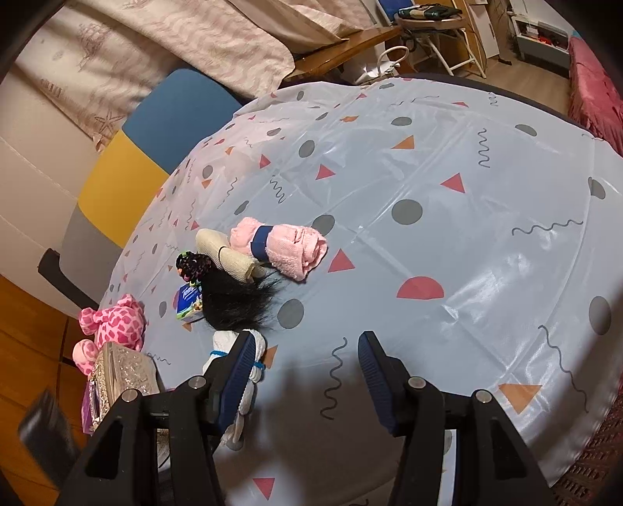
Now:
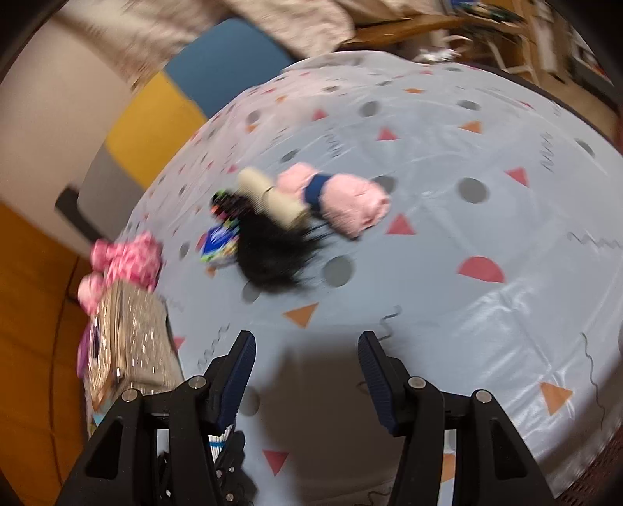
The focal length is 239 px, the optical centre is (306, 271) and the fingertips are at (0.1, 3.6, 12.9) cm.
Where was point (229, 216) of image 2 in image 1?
[192, 276]
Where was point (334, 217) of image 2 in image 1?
[280, 265]
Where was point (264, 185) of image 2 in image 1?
[217, 244]
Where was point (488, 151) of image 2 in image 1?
[422, 166]
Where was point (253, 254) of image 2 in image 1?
[215, 309]
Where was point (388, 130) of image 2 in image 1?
[325, 166]
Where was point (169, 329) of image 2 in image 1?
[159, 382]
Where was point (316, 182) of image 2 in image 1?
[260, 235]
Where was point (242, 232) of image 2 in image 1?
[203, 291]
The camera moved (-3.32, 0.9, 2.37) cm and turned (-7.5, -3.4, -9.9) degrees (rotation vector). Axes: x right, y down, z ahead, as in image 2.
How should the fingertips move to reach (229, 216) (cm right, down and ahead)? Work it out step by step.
Same point in image 1: (192, 276)
Lens distortion: too large to triangulate
Depth ≈ 24.2 cm
Right of the camera ≈ -8.2 cm
Down from the camera ≈ -5.9 cm
From the fingertips = (right, down, depth) - fingertips = (-8.2, -5.9, 24.2) - (0.1, 3.6, 12.9) = (-8.3, -9.5, 11.3) cm
If I closed now, would that point be between the fingertips? no
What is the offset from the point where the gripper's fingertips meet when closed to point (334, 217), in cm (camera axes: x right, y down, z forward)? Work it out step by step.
Same point in image 1: (280, 265)
Lens distortion: small
Without the rotation = (280, 265) rotated by (7.5, 3.4, 9.9) degrees = (298, 230)
Shift in x = 298 - 334 = -36 px
Pixels from centre = 298 - 306 = -8 px
Depth = (focal length · move right - pixels from centre · move ahead) / shift = (239 · (-3.32) - (-8) · 2.37) / (-36) = (-793.48 - (-18.96)) / (-36) = -774.52 / (-36) = 21.5 cm
Right of the camera ≈ 2.6 cm
Down from the camera ≈ -5.0 cm
From the fingertips = (right, down, depth) - fingertips = (2.6, -5.0, 21.5) - (0.1, 3.6, 12.9) = (2.5, -8.6, 8.6) cm
If I closed now, would that point be between the fingertips? no
